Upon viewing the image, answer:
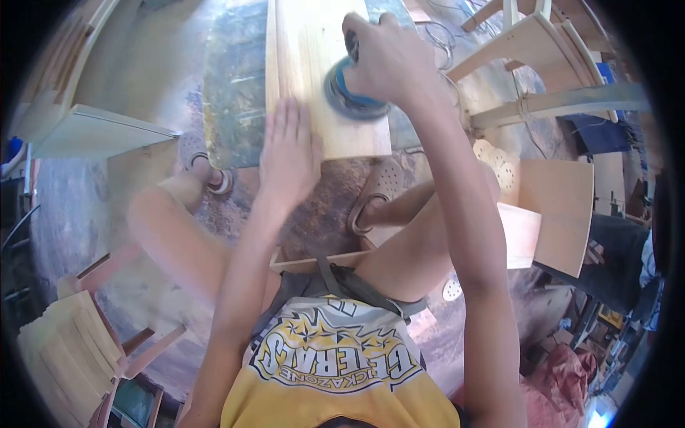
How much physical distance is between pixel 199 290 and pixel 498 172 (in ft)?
2.930

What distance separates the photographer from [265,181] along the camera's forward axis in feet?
0.959

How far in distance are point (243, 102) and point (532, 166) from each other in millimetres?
1024

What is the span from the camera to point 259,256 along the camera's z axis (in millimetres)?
280

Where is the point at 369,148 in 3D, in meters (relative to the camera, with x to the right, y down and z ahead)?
(0.043, -0.104, 0.342)

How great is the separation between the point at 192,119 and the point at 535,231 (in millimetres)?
1275

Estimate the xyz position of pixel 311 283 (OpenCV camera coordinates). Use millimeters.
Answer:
(-69, 153, 466)

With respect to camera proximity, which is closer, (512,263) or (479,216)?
(479,216)

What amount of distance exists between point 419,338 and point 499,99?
1.209 m

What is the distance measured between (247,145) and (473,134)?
0.835 metres

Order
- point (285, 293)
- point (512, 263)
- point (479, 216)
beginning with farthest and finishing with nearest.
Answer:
point (512, 263), point (285, 293), point (479, 216)

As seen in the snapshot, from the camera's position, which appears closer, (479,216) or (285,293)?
(479,216)

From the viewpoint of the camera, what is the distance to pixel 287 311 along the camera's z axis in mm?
314

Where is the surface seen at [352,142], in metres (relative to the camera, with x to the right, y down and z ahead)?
(0.017, -0.114, 0.338)

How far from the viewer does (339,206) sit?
0.732 metres

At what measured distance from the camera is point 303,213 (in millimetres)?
721

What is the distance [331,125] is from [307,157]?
2.87 inches

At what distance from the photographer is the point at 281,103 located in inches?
12.14

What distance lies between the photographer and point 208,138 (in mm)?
327

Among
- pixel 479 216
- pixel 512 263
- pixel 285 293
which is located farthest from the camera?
pixel 512 263

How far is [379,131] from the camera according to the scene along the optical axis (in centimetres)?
33.8

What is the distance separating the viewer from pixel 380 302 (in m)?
0.410
